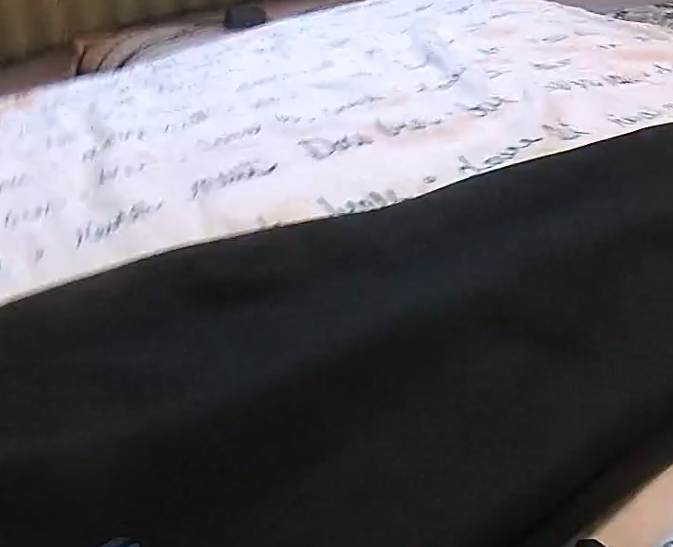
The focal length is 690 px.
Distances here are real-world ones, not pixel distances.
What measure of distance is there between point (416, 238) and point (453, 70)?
0.272 metres

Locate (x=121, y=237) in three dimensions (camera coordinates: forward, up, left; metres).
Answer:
(0.280, 0.017, 0.091)

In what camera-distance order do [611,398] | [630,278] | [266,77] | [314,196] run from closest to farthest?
[611,398], [630,278], [314,196], [266,77]

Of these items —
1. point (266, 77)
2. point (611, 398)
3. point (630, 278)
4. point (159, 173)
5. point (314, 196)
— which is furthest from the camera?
point (266, 77)

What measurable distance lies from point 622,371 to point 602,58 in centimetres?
41.2

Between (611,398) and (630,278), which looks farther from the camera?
(630,278)

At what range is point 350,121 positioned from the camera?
1.255 ft

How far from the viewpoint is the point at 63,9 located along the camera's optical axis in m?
1.248

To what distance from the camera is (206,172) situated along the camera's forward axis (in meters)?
0.338

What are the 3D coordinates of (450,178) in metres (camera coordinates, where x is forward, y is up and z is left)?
(0.296, 0.042, -0.049)

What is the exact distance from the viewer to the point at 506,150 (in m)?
0.322

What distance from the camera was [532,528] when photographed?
0.431 ft

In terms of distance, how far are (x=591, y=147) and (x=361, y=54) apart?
0.283 meters

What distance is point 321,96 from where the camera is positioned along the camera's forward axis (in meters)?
0.437

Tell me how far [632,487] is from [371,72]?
40.0cm

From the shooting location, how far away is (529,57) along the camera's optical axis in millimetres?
505

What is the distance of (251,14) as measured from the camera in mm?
1162

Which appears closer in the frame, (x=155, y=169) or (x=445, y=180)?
(x=445, y=180)

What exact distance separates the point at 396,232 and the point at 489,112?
0.165m

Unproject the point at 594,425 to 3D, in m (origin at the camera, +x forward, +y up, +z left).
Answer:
(0.151, -0.035, -0.061)

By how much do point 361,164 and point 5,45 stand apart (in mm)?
1201

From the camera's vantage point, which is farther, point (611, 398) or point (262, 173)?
point (262, 173)

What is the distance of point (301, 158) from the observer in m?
0.338
